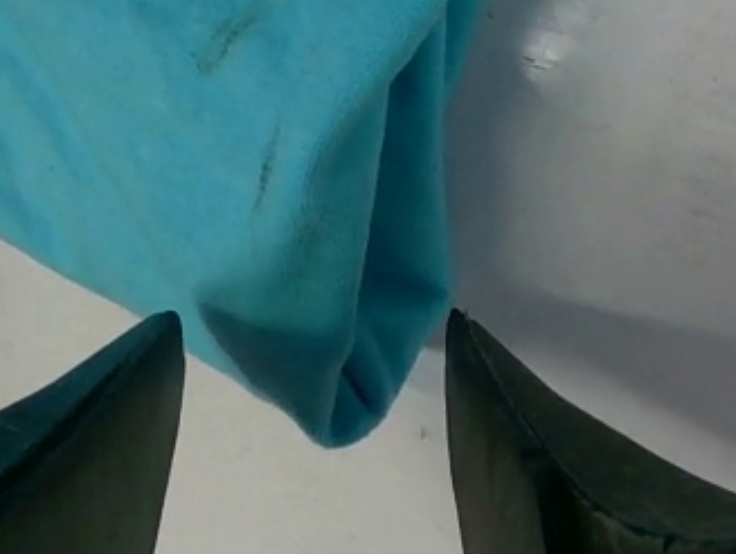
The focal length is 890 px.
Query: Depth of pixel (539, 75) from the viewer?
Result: Approx. 13.8 cm
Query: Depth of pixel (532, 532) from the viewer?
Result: Approx. 7.9 cm
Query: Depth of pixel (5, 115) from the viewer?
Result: Approx. 18.2 cm
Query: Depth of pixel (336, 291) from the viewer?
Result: Approx. 13.4 cm
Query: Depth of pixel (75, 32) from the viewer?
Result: Approx. 15.4 cm
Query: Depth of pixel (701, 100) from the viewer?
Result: Approx. 12.8 cm
